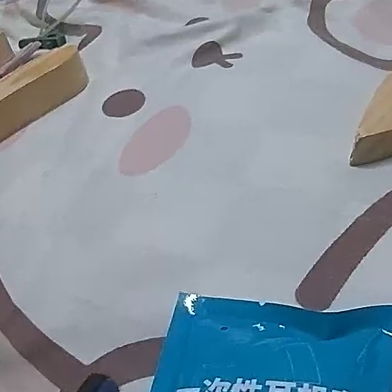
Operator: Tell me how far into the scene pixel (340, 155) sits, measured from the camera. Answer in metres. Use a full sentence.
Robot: Seen from the camera, pixel (340, 155) lies at a depth of 0.167 metres.
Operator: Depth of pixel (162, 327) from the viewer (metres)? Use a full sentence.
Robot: From the lens, pixel (162, 327) is about 0.127 metres away.
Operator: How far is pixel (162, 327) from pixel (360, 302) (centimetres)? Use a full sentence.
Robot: The distance separating pixel (162, 327) and pixel (360, 302) is roughly 6.0 centimetres.
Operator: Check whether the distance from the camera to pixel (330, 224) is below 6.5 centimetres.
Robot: no
